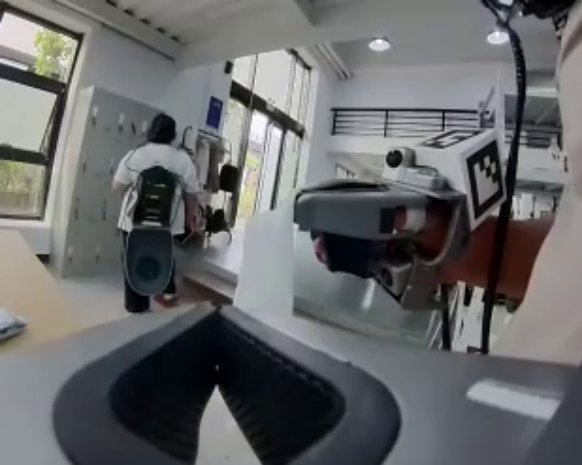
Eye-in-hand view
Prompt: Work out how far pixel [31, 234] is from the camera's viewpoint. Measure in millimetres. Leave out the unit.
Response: 2191

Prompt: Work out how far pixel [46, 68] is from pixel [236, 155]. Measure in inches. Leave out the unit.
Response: 143.3

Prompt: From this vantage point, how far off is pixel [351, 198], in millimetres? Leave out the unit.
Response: 209

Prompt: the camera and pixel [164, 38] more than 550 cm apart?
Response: No.

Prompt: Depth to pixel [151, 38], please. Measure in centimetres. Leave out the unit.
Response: 270.1

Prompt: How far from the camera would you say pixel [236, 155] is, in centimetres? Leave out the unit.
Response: 525.3

